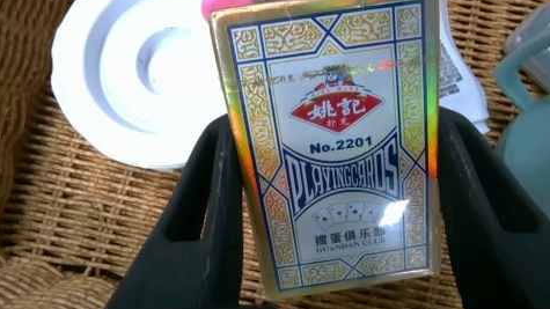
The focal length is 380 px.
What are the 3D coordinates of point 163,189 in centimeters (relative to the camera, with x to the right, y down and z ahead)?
(-5.9, 1.8, 20.6)

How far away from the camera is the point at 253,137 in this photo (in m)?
0.111

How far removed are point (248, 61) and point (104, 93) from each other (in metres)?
0.109

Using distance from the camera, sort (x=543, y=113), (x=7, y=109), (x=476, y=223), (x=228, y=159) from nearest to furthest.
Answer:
(x=476, y=223), (x=228, y=159), (x=543, y=113), (x=7, y=109)

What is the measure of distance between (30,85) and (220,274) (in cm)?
17.5

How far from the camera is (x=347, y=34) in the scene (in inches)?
3.86

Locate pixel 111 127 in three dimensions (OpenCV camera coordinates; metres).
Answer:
(-0.073, -0.012, 0.172)

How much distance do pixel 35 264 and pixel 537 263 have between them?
0.692 feet

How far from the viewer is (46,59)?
0.674 feet

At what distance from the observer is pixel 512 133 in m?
0.180

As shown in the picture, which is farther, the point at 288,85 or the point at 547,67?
the point at 547,67

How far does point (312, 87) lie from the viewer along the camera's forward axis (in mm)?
104

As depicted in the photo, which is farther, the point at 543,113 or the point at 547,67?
the point at 547,67

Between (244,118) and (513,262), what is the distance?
74mm

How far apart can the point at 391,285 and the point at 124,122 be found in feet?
0.516

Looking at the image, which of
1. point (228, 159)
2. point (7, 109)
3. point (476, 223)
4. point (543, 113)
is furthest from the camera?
point (7, 109)

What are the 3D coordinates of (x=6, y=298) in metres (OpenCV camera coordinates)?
(-0.103, 0.055, 0.155)

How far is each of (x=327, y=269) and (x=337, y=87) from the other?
0.063 metres

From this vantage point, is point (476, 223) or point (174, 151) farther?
point (174, 151)

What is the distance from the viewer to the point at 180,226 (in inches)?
3.62

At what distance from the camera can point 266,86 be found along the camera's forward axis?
0.343ft

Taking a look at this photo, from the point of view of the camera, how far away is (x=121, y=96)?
0.182 meters

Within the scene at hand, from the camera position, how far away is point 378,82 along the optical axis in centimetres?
10.3
